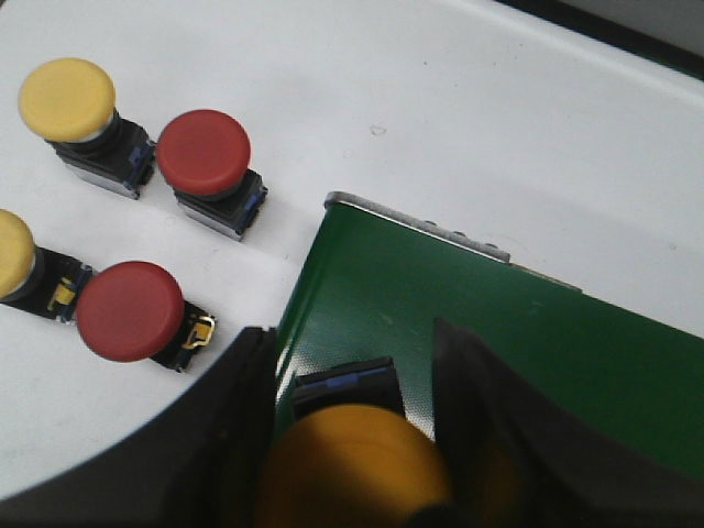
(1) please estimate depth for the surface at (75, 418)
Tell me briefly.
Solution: Somewhere near 10.2 inches.
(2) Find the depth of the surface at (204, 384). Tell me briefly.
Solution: About 3.6 inches.
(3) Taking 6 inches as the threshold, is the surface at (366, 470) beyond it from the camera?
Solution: no
